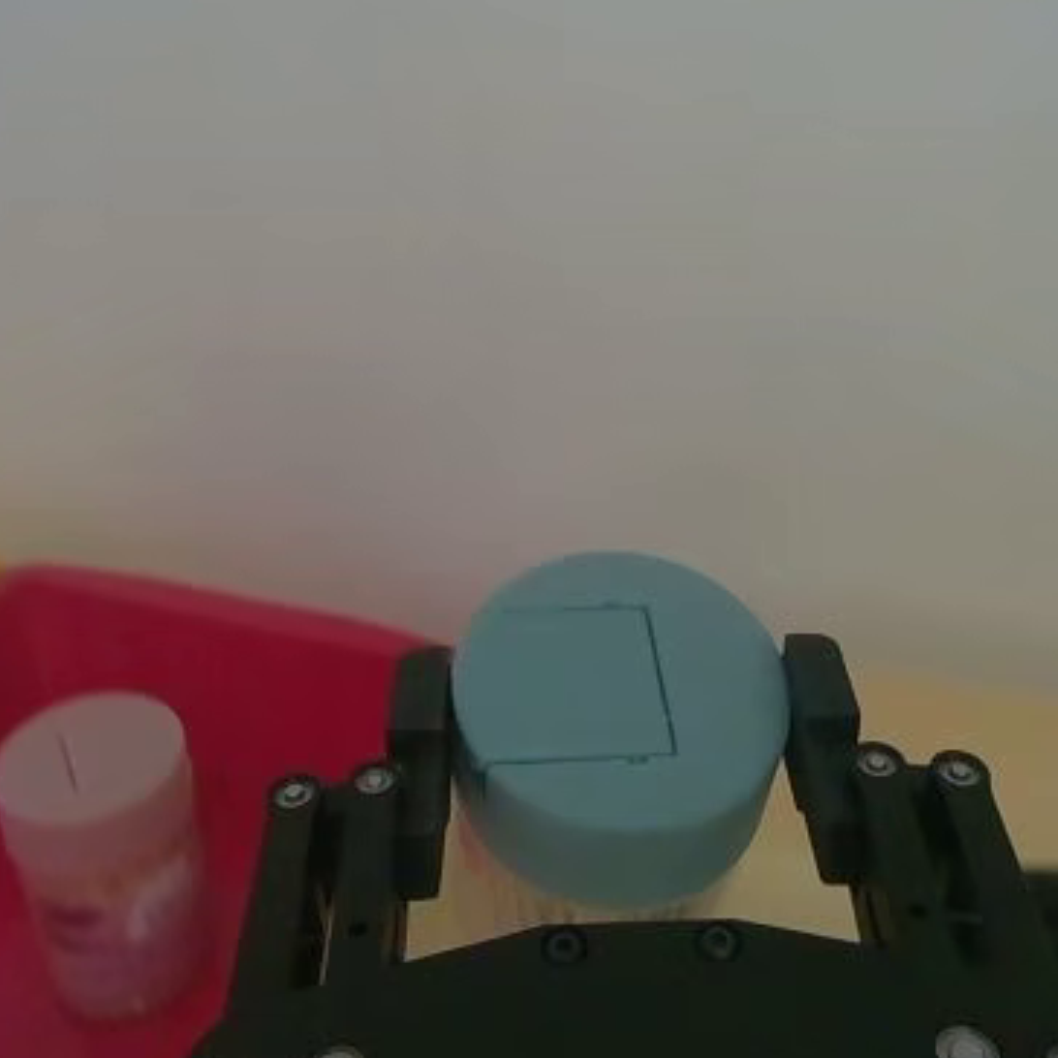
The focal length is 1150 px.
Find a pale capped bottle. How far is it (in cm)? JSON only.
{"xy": [97, 853], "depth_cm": 29.5}
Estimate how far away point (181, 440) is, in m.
0.471
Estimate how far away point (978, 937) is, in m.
0.124
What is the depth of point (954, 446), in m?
0.391
